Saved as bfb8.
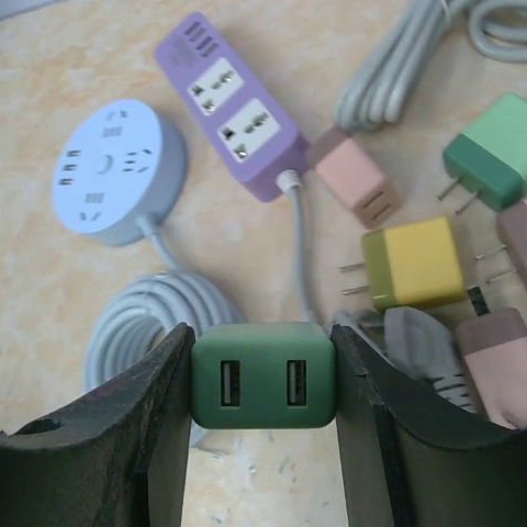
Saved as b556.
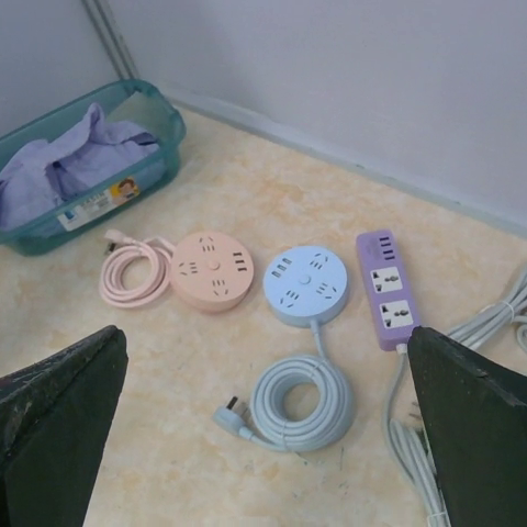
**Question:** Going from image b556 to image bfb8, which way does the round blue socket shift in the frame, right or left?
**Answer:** Left.

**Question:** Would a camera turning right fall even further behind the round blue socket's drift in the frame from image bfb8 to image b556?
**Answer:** No.

